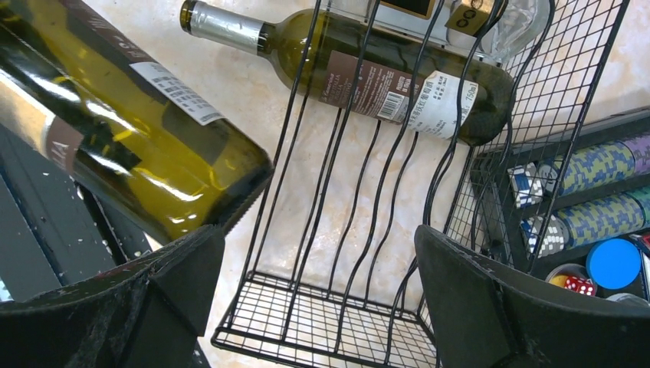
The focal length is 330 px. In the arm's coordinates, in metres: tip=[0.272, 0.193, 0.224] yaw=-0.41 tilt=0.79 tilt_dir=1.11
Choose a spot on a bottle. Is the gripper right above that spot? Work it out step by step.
Bottle: pixel (98, 106)
Where the gripper would land: (308, 190)
Offset right in the picture ≈ -0.094 m
Offset up in the picture ≈ 0.054 m
Picture right, in the arm's axes = (cos(yaw), sin(yaw)) = (cos(-0.41), sin(-0.41)) = (0.917, -0.399)
Picture up, in the arm's axes = (-sin(yaw), cos(yaw)) = (0.399, 0.917)
Move = offset right × picture right + offset up × picture up = -0.094 × (0.917, -0.399) + 0.054 × (0.399, 0.917) = (-0.065, 0.087) m
Target = tip + move = (0.272, 0.193) + (-0.065, 0.087) = (0.207, 0.280) m
Distance to move = √((-0.065)² + 0.087²) = 0.109 m
Lined up (within 0.02 m)? 0.109 ≥ 0.02, so no
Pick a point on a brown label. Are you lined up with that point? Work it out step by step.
Brown label: pixel (64, 138)
Where the gripper would land: (308, 190)
Offset right in the picture ≈ -0.109 m
Offset up in the picture ≈ 0.041 m
Picture right, in the arm's axes = (cos(yaw), sin(yaw)) = (cos(-0.41), sin(-0.41)) = (0.917, -0.399)
Picture up, in the arm's axes = (-sin(yaw), cos(yaw)) = (0.399, 0.917)
Move = offset right × picture right + offset up × picture up = -0.109 × (0.917, -0.399) + 0.041 × (0.399, 0.917) = (-0.084, 0.081) m
Target = tip + move = (0.272, 0.193) + (-0.084, 0.081) = (0.188, 0.274) m
Distance to move = √((-0.084)² + 0.081²) = 0.117 m
Lined up (within 0.02 m)? 0.117 ≥ 0.02, so no
